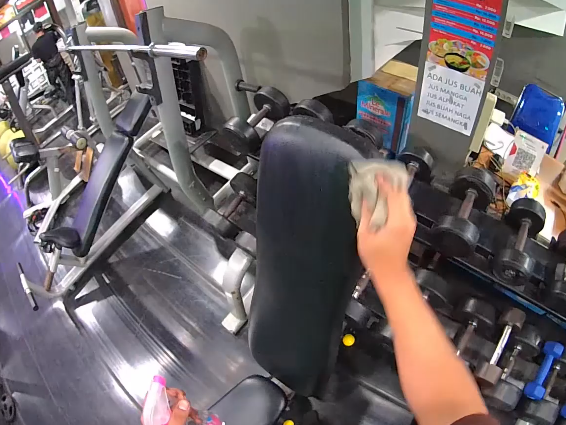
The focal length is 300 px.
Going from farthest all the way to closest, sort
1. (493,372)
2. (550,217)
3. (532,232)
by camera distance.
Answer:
(550,217) > (532,232) > (493,372)

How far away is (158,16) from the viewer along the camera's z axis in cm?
109.7

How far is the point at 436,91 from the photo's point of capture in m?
0.896

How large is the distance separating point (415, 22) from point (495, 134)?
66.9 cm

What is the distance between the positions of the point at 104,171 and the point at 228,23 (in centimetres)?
126.4

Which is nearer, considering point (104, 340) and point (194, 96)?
point (104, 340)

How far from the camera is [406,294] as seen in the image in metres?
0.375

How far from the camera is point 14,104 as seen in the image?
7.531ft

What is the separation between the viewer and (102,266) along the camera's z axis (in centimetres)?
198.3

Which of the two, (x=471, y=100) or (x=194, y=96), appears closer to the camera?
(x=471, y=100)

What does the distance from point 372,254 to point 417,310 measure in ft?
0.330

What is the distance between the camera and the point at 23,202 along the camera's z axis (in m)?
2.805

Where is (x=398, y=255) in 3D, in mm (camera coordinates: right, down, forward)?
(152, 57, 378)

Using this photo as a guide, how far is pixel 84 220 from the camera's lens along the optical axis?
174.3 cm

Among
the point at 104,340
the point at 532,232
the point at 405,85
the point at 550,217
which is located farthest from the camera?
the point at 104,340

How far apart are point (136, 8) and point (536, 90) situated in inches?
159.34

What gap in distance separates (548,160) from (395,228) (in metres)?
1.360

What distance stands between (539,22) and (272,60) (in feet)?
5.501

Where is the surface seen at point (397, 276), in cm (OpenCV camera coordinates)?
(15.3, 8.6, 38.0)

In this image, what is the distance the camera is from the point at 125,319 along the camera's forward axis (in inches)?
67.66

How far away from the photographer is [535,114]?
1.575 m

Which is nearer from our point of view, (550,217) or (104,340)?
(550,217)

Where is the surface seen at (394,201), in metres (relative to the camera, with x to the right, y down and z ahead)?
(0.146, -0.015, 0.381)
